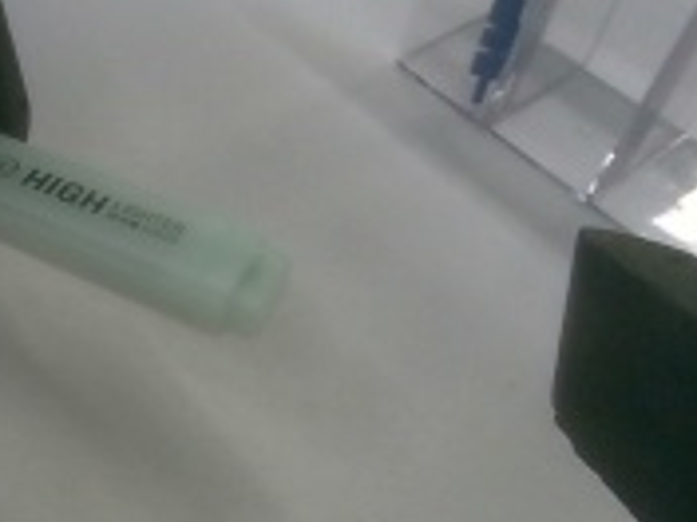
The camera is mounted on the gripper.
**Question:** I want to know how far the highlighter seen at (124, 231) is from the camera.
(A) 0.115 m (B) 0.361 m (C) 0.246 m (D) 0.168 m
**Answer:** (D)

**Question:** What is the distance between the point at (108, 124) and the highlighter seen at (124, 231), measured point to point?
(A) 0.055 m (B) 0.238 m (C) 0.114 m
**Answer:** (C)

**Question:** Is the point at (61, 377) or is the point at (544, 124) the farther one from the camera?
(A) the point at (544, 124) (B) the point at (61, 377)
**Answer:** (A)

**Question:** How far is the point at (691, 413) away from the point at (104, 476)?
(A) 0.040 m (B) 0.146 m (C) 0.077 m
**Answer:** (B)

